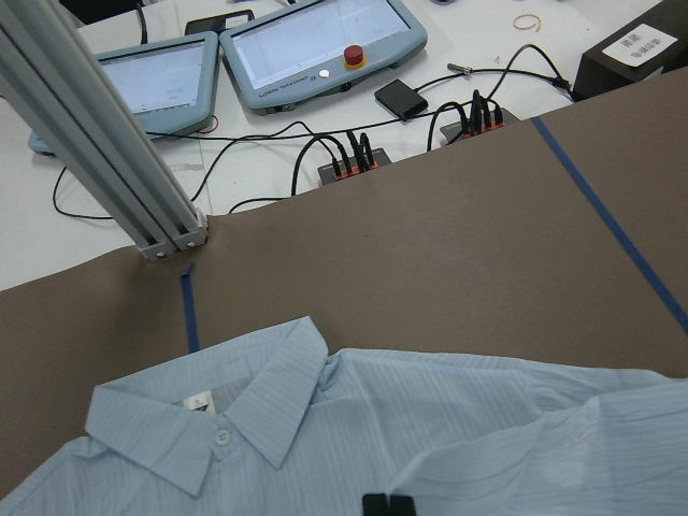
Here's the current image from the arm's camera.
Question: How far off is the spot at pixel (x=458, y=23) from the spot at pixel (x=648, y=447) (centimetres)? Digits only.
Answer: 69.6

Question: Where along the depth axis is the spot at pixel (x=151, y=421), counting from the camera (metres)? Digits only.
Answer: 0.422

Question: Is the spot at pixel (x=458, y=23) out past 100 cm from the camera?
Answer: nope

